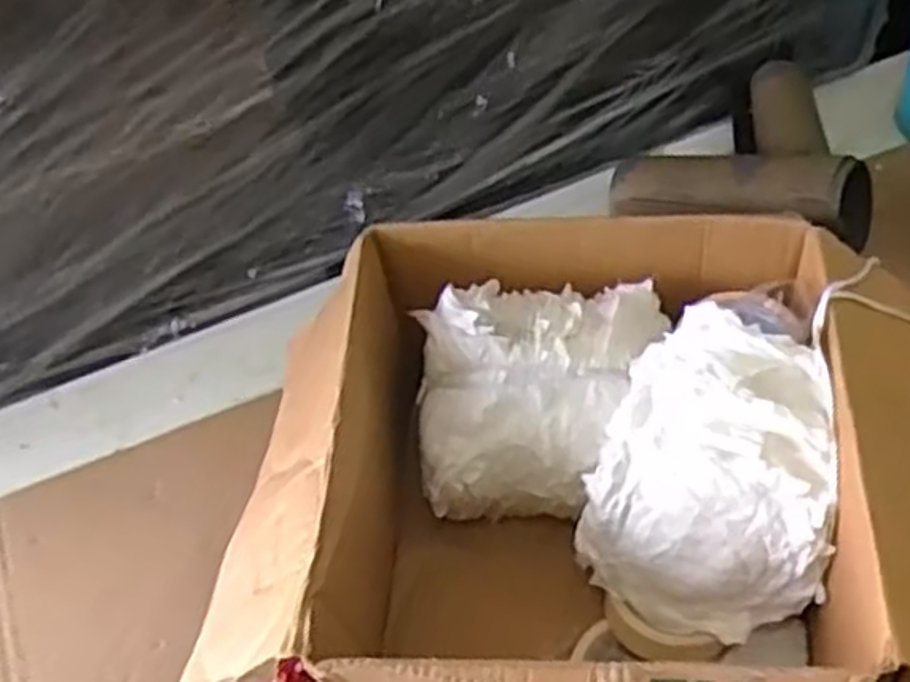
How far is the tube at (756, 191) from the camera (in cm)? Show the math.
Endpoints: (614, 171), (872, 207)
Actual size ≈ 24.8 cm
Size in the image = √((872 − 614)² + (207 − 171)²) = 260 px
Focal length ≈ 1020 px
Depth = focal length × actual size ÷ size in the image = 1020 × 24.8 ÷ 260 = 97.3 cm
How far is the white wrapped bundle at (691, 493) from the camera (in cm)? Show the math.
Endpoints: (712, 298), (712, 639)
Actual size ≈ 24.5 cm
Size in the image = 639 − 298 = 341 px
Depth = focal length × actual size ÷ size in the image = 1020 × 24.5 ÷ 341 = 73.3 cm
